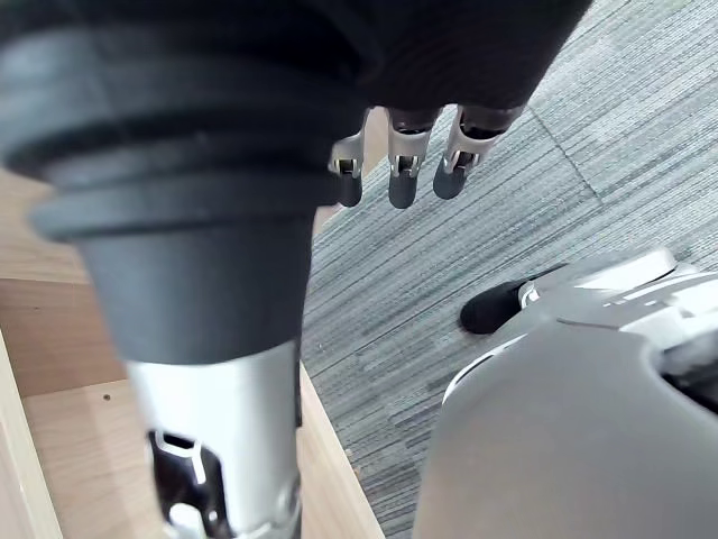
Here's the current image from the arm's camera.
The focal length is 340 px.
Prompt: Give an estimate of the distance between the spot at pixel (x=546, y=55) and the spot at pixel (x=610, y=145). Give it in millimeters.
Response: 582 mm

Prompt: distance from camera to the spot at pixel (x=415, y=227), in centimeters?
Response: 61.5 cm

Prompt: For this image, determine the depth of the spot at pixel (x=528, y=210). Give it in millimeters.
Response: 544 mm

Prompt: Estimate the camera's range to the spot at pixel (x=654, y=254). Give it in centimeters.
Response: 24.5 cm

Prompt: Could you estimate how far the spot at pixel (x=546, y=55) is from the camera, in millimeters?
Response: 70 mm

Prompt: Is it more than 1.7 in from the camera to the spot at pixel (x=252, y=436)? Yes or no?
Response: Yes

